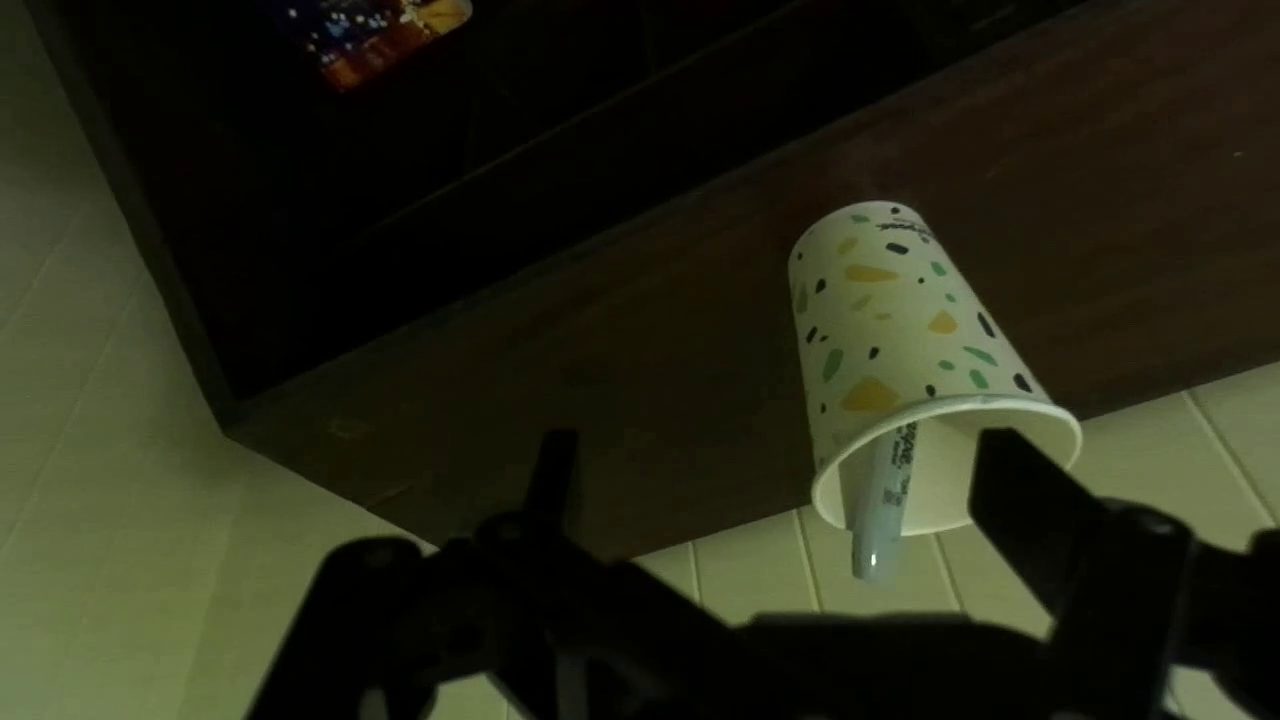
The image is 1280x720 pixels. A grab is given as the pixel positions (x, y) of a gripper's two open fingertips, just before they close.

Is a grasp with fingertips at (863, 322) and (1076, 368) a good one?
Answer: No

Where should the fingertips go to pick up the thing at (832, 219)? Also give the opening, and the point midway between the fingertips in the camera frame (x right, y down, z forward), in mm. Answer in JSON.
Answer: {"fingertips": [[768, 469], [979, 468]], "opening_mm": 85, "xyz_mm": [87, 39, 277]}

